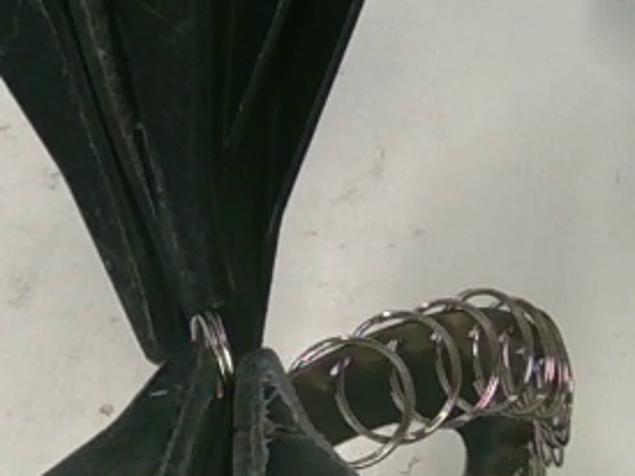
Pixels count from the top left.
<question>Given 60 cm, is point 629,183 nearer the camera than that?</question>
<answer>yes</answer>
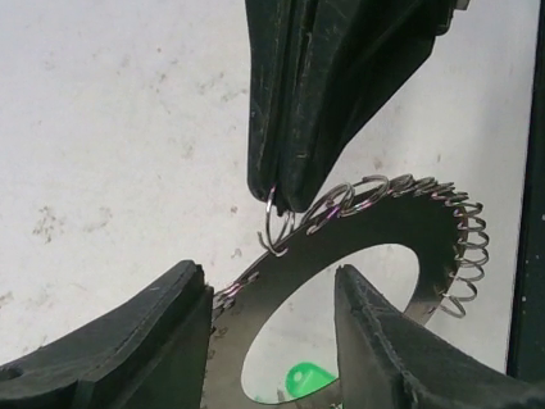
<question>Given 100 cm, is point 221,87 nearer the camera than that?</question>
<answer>yes</answer>
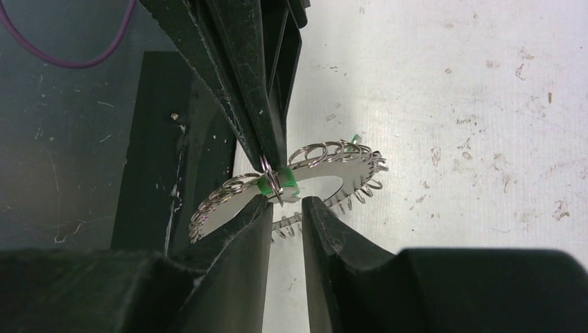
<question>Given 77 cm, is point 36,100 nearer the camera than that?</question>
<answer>yes</answer>
